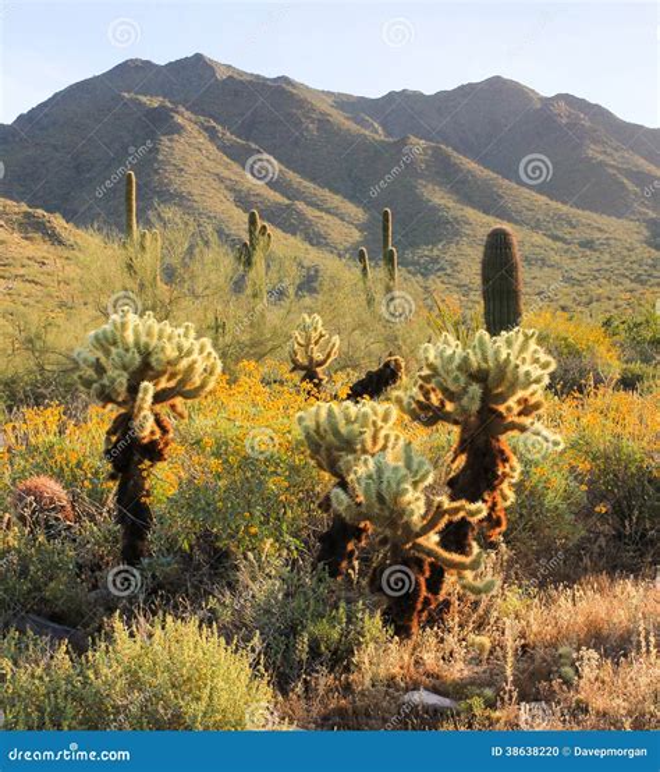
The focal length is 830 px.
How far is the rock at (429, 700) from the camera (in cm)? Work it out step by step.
Endpoints: (402, 697), (457, 704)
Real span ~ 30.5 cm
Span in pixels = sqrt((457 - 402)**2 + (704 - 697)**2) = 55 px
Depth = focal length * real span / span in pixels = 830 * 30.5 / 55 = 460.3 cm
